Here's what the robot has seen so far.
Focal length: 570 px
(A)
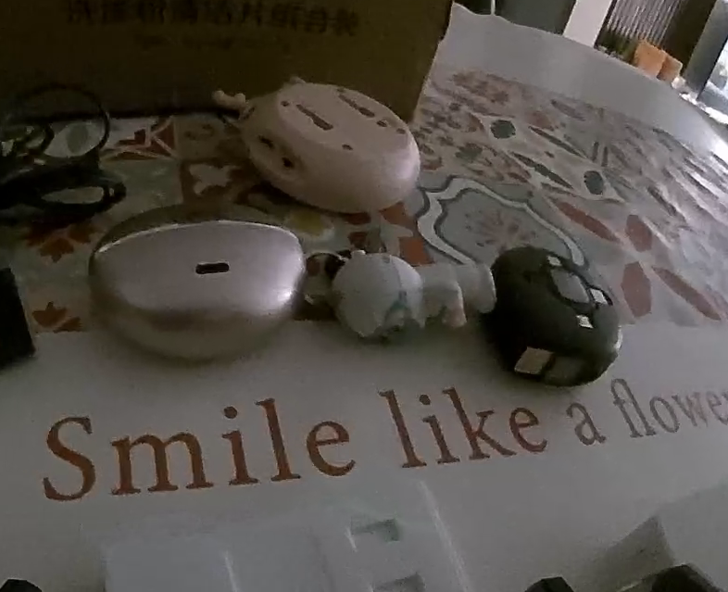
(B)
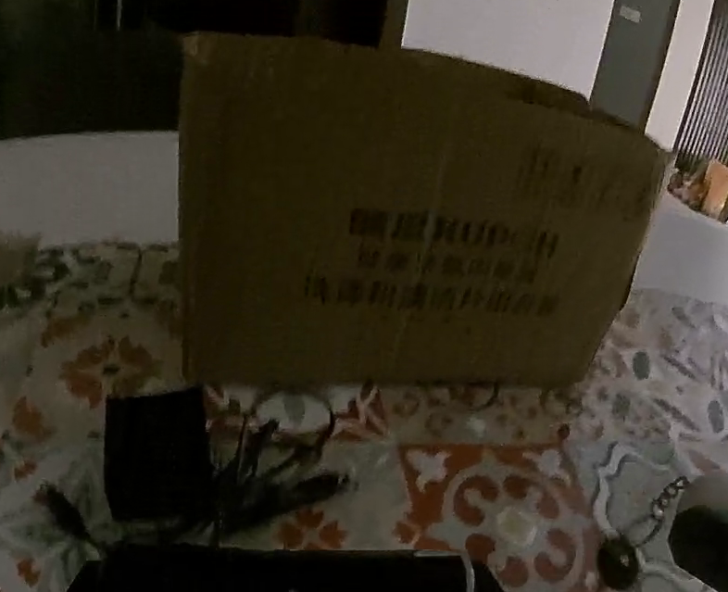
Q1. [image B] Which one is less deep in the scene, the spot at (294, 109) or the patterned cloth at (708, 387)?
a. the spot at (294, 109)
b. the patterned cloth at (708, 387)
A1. a.

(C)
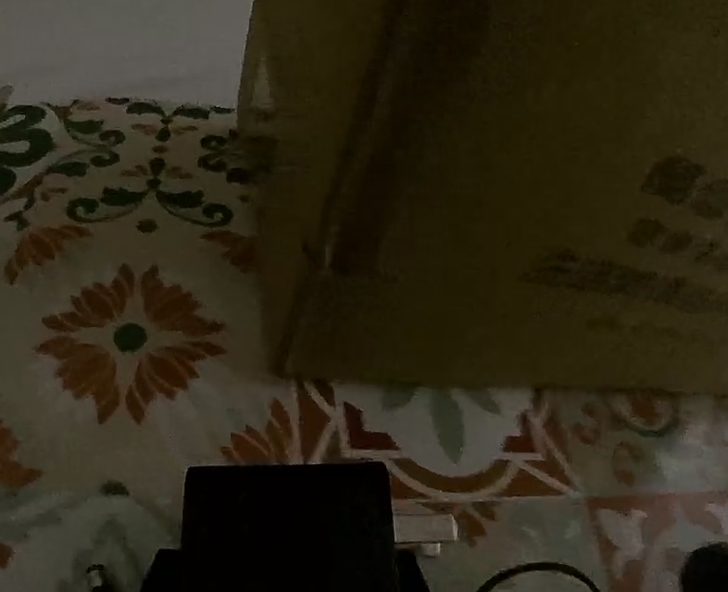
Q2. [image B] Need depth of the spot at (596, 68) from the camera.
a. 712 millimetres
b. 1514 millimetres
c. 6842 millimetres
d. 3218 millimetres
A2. b.

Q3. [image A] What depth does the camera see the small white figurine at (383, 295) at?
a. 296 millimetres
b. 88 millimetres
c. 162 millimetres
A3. c.

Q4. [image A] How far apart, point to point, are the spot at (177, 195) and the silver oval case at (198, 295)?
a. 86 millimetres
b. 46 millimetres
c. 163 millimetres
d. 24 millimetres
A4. a.

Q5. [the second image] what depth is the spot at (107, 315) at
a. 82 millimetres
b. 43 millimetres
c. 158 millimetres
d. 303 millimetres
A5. d.

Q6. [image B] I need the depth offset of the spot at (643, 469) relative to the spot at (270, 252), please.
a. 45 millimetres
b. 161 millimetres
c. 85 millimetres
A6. a.

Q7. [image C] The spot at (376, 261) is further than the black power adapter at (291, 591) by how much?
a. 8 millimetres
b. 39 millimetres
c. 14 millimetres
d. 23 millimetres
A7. b.

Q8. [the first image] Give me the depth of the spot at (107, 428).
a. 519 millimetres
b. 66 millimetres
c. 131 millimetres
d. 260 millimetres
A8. c.

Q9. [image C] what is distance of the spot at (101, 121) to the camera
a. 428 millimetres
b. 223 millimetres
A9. b.

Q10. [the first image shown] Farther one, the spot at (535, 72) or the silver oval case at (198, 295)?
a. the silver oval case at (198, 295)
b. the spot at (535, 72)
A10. b.

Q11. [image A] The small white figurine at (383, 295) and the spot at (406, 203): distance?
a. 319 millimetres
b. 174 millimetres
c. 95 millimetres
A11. c.

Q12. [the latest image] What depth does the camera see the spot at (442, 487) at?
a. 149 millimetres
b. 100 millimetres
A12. a.

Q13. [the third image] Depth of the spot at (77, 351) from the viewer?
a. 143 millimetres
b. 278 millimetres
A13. a.

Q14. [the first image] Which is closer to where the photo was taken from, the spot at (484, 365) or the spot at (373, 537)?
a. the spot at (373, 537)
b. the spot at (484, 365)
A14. a.

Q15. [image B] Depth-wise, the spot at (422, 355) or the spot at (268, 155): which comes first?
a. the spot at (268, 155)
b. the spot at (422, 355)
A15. a.

